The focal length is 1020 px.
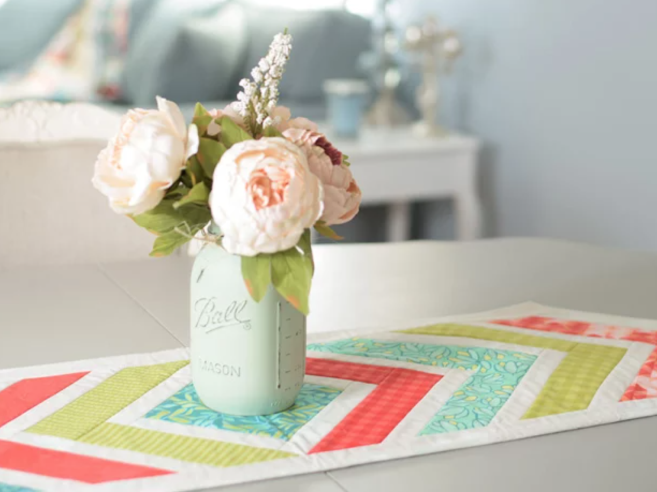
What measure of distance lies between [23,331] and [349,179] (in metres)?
0.45

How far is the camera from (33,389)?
0.93 metres

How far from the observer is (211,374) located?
0.87 meters

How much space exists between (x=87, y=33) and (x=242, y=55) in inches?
23.5

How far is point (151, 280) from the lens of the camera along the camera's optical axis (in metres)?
1.29

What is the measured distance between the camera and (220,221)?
0.77 m

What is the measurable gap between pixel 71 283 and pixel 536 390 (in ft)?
2.01

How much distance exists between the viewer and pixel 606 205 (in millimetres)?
2639

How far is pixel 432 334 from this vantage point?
43.7 inches

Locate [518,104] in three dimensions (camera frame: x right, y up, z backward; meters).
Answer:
(0.54, 0.40, -2.91)

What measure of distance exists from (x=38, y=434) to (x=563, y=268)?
816 millimetres

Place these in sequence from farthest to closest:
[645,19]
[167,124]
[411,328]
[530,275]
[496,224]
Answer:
[496,224]
[645,19]
[530,275]
[411,328]
[167,124]

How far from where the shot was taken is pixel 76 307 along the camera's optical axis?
3.87 ft

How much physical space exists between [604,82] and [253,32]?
1183mm

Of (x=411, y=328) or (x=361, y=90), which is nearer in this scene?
(x=411, y=328)

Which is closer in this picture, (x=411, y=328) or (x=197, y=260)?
(x=197, y=260)

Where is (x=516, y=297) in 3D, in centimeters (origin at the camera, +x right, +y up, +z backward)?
(23, -6, -127)

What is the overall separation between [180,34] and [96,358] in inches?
84.6

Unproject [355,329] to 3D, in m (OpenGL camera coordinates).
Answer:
(0.03, -0.09, -1.12)

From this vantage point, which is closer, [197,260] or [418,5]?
[197,260]

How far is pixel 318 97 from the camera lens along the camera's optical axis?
3.22 metres

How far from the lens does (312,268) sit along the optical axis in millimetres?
811

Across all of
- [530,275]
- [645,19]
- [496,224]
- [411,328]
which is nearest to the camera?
[411,328]
